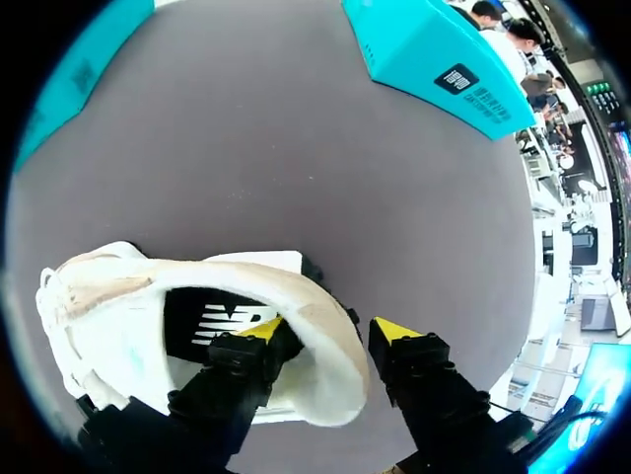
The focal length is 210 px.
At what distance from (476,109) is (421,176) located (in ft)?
0.676

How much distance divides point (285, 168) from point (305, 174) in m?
0.018

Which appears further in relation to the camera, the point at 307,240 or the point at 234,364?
the point at 307,240

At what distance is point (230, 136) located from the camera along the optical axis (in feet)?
0.489

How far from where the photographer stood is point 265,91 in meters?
0.160

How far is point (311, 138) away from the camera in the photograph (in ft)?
0.577

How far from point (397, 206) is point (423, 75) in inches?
7.42

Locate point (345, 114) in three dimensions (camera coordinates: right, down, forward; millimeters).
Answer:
(17, -137, 190)

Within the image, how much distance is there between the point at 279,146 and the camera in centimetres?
16.5

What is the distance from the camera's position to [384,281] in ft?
0.651

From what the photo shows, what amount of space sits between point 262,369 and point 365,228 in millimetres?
151

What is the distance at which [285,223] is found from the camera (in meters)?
0.166

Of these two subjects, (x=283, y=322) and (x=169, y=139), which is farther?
(x=169, y=139)

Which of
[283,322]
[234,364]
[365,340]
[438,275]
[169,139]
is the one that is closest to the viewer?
[234,364]

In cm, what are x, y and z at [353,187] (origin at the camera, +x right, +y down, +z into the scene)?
(2.2, -5.2, 19.0)

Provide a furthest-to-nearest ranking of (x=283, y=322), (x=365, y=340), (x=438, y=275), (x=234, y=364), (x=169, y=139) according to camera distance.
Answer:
(x=438, y=275)
(x=365, y=340)
(x=169, y=139)
(x=283, y=322)
(x=234, y=364)

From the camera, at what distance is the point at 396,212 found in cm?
20.7

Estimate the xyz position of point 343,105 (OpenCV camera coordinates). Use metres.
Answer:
(0.015, -0.149, 0.190)

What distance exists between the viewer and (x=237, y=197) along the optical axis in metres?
0.152

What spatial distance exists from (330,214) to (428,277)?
0.138 meters

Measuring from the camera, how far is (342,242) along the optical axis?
0.184m

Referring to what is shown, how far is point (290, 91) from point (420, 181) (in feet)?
0.582

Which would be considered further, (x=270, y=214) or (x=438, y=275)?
(x=438, y=275)
